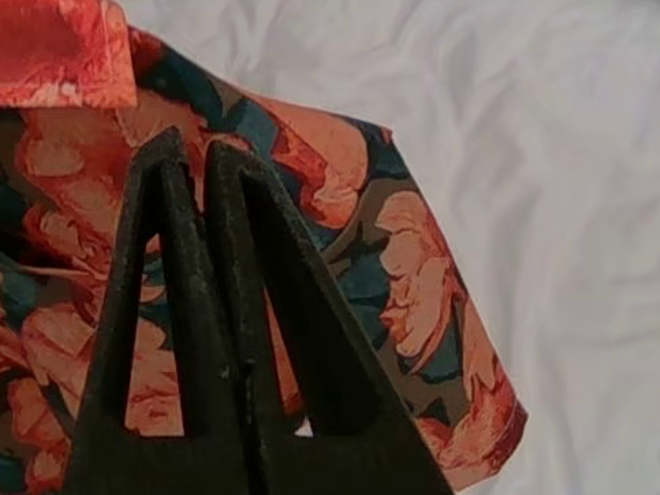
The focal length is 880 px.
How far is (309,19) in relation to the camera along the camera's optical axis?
0.969m

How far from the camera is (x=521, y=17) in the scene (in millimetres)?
963

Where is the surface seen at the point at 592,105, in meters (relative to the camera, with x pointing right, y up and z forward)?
(0.246, 0.139, 0.915)

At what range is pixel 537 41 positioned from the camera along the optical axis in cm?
94.8

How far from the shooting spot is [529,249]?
84.9 cm

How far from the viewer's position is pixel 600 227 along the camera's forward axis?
2.814 feet

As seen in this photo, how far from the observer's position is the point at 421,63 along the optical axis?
3.092 feet

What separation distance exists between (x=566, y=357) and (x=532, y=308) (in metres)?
0.050

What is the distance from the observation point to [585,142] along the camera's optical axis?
896mm

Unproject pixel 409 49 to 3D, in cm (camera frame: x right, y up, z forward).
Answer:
(7.8, 20.9, 95.0)

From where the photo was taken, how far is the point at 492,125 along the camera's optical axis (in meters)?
0.908

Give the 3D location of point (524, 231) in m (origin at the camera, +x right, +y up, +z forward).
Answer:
(0.170, 0.016, 0.857)

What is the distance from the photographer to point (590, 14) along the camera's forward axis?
962 millimetres
